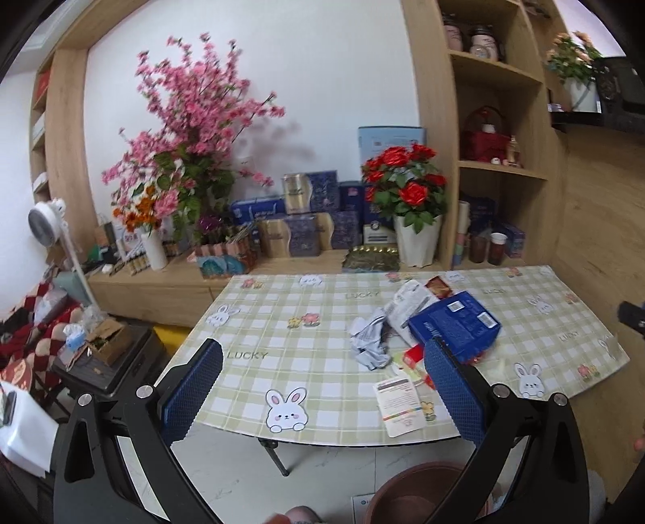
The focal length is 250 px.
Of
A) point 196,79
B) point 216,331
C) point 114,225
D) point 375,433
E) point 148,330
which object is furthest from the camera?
point 114,225

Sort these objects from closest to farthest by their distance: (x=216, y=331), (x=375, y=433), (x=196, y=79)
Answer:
(x=375, y=433)
(x=216, y=331)
(x=196, y=79)

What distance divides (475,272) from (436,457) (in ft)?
2.186

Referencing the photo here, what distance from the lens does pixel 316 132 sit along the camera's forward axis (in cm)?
98.1

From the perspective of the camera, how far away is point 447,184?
710mm

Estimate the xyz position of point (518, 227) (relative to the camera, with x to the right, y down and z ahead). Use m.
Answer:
(0.870, -0.180, 0.825)

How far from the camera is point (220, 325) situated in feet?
1.990

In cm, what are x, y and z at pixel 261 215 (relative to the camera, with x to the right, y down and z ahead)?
(-26.1, -23.3, 105.8)

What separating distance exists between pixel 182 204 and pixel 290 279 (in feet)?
2.237

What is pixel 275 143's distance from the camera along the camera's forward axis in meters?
1.022

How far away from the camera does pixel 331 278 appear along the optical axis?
0.778 meters

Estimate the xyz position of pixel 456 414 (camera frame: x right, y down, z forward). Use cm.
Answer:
(5.3, 5.7, 7.3)

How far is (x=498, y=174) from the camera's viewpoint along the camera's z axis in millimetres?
902

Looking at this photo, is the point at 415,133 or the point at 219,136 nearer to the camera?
the point at 219,136

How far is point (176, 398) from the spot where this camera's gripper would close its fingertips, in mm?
82

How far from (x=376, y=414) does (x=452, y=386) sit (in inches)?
13.41

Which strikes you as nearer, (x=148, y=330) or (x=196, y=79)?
(x=196, y=79)

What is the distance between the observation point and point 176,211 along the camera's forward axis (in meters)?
1.039

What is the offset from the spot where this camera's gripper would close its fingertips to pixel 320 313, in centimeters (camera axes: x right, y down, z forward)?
(-0.1, 8.1, 49.5)

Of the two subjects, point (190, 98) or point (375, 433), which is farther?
point (190, 98)

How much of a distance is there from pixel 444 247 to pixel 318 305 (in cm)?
49.9

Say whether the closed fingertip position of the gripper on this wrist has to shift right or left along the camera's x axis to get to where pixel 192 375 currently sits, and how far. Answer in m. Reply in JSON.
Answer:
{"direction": "left", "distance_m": 0.049}

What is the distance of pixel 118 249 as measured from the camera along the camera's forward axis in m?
1.232

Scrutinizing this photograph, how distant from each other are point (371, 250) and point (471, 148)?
2.045 feet

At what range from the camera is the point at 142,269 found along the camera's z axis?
3.605ft

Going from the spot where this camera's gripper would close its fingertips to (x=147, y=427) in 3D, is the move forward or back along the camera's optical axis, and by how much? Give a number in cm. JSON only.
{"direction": "back", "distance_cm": 8.3}

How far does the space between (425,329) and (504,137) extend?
896mm
